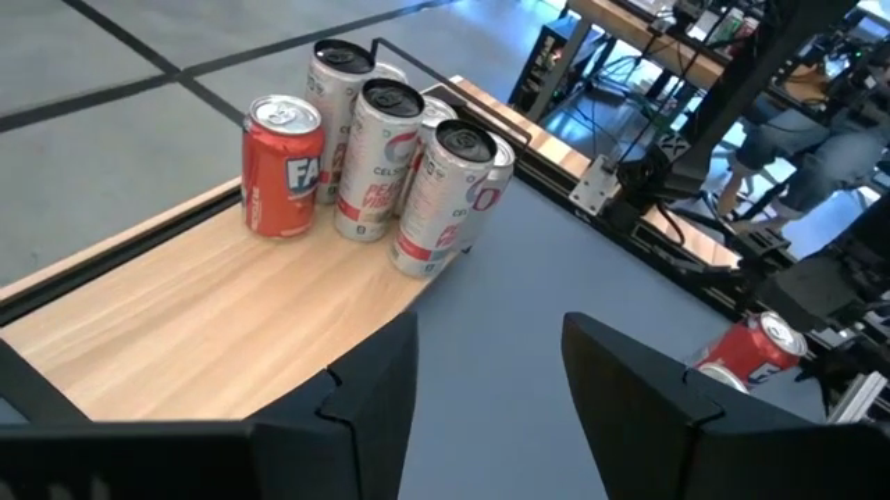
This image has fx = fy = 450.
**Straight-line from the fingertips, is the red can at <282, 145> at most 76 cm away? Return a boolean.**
true

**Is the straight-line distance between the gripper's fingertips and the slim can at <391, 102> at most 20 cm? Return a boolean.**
false

